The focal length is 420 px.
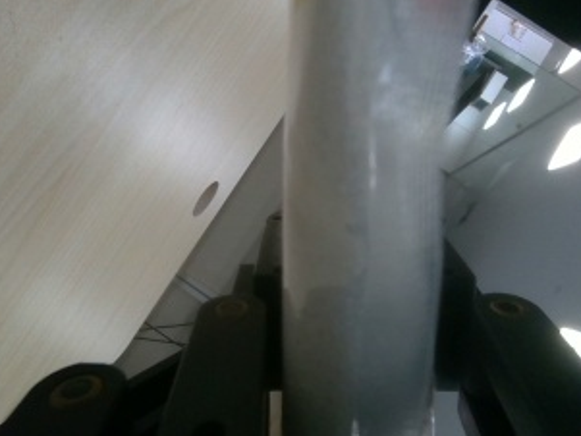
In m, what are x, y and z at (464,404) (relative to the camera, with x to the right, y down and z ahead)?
(0.030, 0.032, 0.070)

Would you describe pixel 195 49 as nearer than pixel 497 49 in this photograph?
Yes

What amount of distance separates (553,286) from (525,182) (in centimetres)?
87.4

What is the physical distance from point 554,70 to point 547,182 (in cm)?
102.5

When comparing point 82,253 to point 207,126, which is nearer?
point 82,253

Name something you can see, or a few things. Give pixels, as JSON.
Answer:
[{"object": "bag", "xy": [365, 222]}]

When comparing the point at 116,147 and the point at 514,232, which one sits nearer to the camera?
the point at 116,147

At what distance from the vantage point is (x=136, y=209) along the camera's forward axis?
1.172 ft

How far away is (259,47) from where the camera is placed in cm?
38.5

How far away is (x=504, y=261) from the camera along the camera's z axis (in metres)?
2.88

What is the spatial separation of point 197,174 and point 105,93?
21.2cm

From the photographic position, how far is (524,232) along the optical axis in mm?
2803

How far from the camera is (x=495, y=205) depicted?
3.15 m

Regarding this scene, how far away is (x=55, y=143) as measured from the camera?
0.725 feet

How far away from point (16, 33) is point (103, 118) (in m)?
0.08

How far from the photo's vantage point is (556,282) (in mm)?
2418

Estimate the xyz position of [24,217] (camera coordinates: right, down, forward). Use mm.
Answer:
(-146, -1, 234)

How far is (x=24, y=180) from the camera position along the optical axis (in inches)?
8.52
